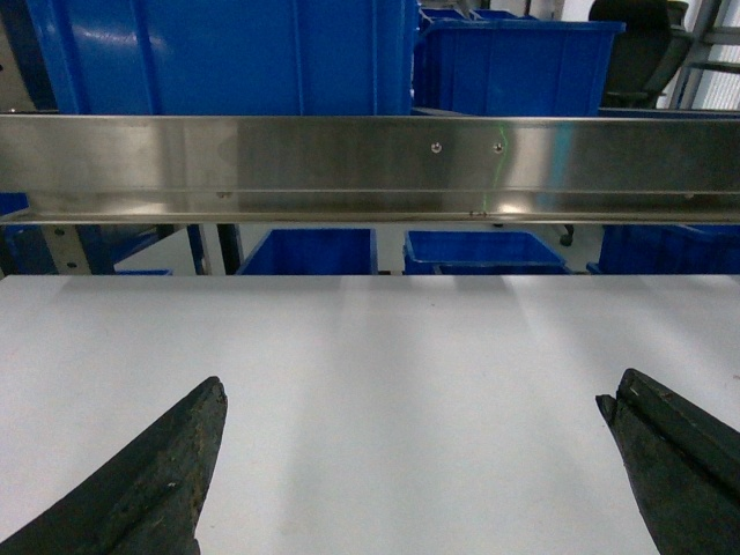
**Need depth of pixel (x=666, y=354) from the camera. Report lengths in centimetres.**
42.9 centimeters

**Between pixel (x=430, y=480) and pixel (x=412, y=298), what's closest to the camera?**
pixel (x=430, y=480)

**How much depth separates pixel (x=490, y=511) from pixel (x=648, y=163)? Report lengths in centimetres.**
15.0 centimeters

